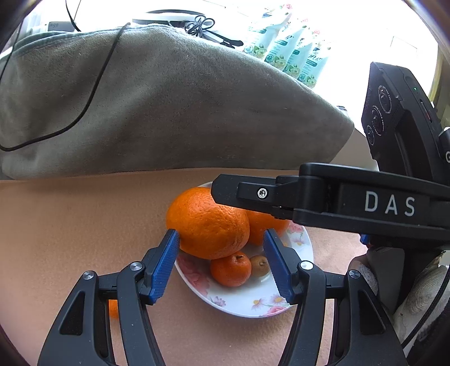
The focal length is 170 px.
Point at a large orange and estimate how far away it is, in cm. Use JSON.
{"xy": [213, 230], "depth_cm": 12.1}
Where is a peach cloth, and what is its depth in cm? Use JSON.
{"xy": [102, 223], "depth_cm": 15.9}
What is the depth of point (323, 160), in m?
0.375
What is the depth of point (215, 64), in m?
0.148
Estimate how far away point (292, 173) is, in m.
0.360
